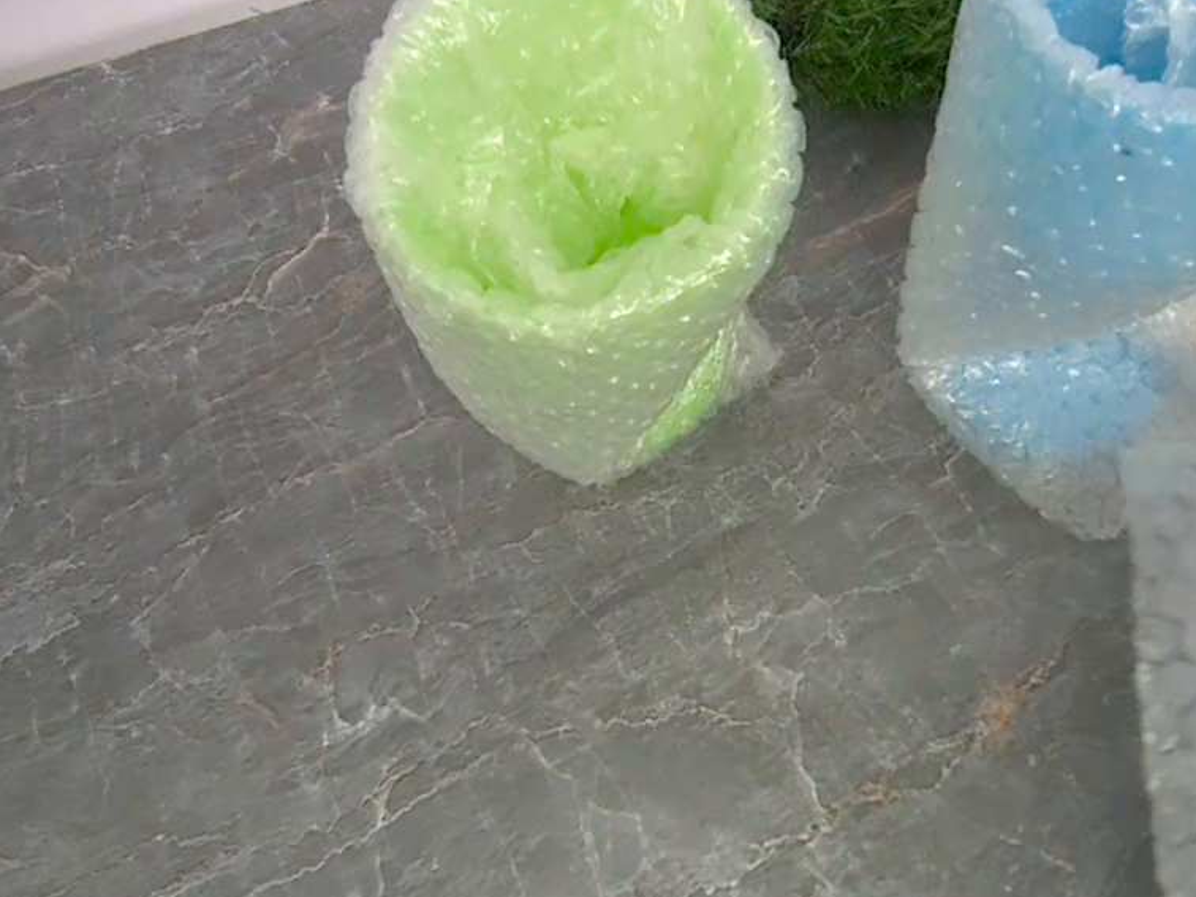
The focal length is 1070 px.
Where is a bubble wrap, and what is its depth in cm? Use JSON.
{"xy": [576, 127], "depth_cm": 24.8}
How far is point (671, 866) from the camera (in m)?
0.322
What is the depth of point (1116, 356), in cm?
31.8
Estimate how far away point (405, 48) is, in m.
0.223
